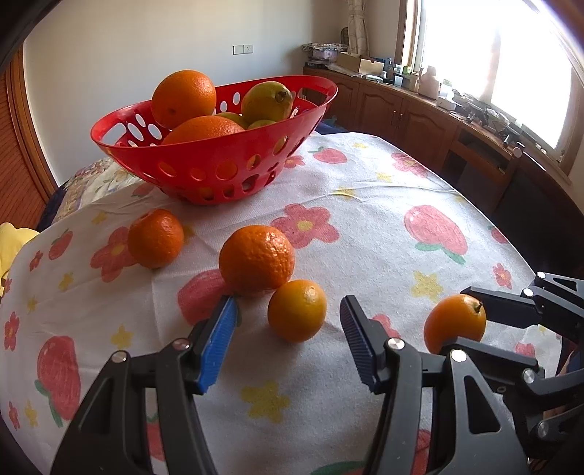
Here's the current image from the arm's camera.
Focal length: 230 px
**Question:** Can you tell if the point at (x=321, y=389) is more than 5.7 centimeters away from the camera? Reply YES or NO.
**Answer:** YES

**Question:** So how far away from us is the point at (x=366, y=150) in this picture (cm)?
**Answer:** around 30.0 centimeters

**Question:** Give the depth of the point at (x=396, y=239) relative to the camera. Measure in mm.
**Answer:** around 182 millimeters

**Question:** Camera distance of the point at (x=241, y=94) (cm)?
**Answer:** around 26.3 centimeters

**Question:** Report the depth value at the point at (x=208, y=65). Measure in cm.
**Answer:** around 130.2 centimeters

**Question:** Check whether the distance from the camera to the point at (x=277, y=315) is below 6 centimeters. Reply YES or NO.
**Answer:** NO

